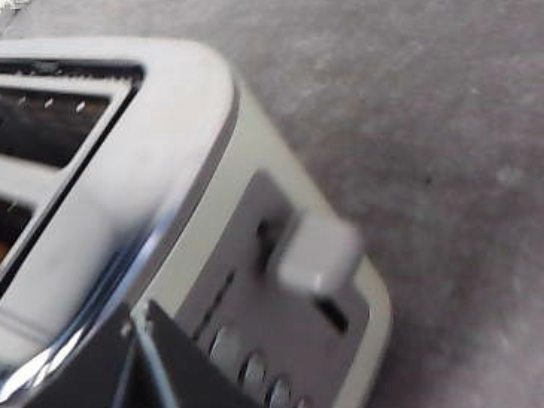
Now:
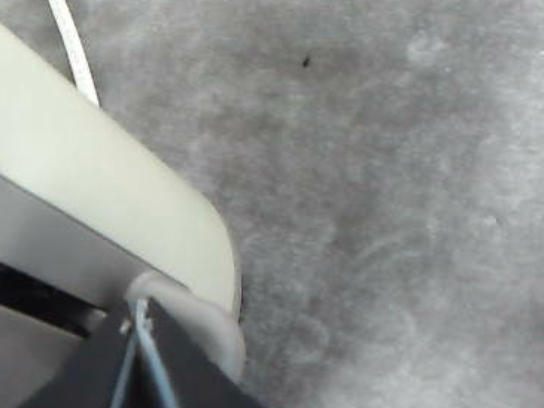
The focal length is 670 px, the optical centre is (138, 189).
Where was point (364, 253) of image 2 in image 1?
[472, 300]
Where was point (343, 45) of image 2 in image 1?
[453, 171]
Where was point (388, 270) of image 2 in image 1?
[489, 309]
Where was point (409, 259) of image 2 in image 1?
[502, 303]
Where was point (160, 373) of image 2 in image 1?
on the gripper
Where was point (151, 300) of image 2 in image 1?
on the gripper
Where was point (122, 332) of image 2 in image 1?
on the gripper
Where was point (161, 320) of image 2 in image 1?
on the gripper
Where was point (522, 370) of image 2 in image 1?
out of view
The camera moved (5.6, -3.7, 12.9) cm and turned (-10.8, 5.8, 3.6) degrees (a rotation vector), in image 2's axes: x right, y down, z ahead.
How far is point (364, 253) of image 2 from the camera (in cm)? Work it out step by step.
Match in image 1: (472, 300)
Lens distortion: small
Without the rotation = (472, 300) rotated by (10.8, -5.8, -3.6) degrees = (390, 153)
Disparity in y = 153 − 253 = -100 px
Pixels from centre = 153 − 189 = -36 px
Depth = (focal length × move down − pixels from centre × move ahead) ÷ disparity = (670 × (-3.7) − (-36) × 12.9) ÷ (-100) = (-2479 − (-464.4)) ÷ (-100) = -2014.6 ÷ (-100) = 20.1 cm
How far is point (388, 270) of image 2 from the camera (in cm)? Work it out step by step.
Match in image 1: (489, 309)
Lens distortion: small
Without the rotation = (489, 309) rotated by (10.8, -5.8, -3.6) degrees = (405, 160)
Disparity in y = 160 − 270 = -110 px
Pixels from centre = 160 − 189 = -29 px
Depth = (focal length × move down − pixels from centre × move ahead) ÷ disparity = (670 × (-3.7) − (-29) × 12.9) ÷ (-110) = (-2479 − (-374.1)) ÷ (-110) = -2104.9 ÷ (-110) = 19.1 cm
